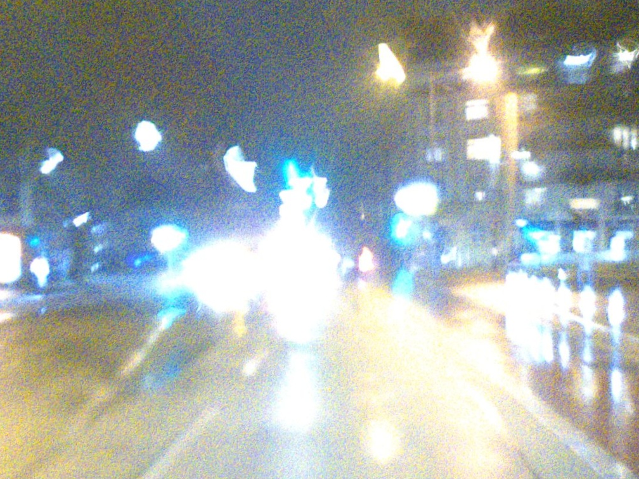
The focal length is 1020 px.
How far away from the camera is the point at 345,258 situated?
146 feet

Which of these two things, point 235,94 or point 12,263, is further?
point 235,94

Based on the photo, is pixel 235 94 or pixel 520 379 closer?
pixel 520 379

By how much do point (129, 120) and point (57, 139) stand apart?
16483mm

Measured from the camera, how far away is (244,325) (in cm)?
1788

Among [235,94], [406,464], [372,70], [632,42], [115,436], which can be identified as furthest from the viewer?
[235,94]

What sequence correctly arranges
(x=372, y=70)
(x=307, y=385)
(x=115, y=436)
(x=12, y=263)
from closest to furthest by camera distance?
(x=115, y=436), (x=307, y=385), (x=372, y=70), (x=12, y=263)

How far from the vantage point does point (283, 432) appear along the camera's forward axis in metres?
8.00

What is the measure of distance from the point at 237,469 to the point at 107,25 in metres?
33.6

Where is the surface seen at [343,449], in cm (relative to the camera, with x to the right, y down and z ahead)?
(17, 144, 734)

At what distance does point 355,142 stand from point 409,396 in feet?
159

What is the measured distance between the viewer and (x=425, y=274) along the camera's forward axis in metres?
57.6

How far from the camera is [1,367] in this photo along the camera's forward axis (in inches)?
498

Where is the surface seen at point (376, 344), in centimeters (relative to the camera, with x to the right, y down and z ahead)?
(83, 145, 1484)

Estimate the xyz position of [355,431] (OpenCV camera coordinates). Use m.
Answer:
(0.28, 1.43, 7.99)

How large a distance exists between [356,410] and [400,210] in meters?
49.0

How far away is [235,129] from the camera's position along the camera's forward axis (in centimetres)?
6649

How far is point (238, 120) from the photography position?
213 ft

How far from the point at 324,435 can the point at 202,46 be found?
148ft

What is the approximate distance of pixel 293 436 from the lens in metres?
7.77

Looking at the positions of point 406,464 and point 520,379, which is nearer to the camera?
point 406,464

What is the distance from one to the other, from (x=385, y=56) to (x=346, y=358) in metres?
14.8

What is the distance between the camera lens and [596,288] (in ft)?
60.8
